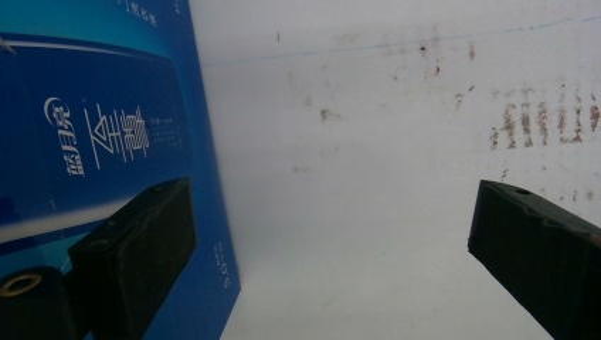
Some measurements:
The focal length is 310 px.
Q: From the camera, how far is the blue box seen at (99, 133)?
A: Its depth is about 9.7 centimeters.
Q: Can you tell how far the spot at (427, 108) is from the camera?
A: About 20.7 centimeters.
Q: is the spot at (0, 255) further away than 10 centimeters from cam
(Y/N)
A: N.
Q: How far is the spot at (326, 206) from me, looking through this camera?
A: Close to 22.2 centimeters.
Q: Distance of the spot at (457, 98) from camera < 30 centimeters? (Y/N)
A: Y.
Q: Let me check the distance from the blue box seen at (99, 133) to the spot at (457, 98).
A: My estimate is 20.3 centimeters.
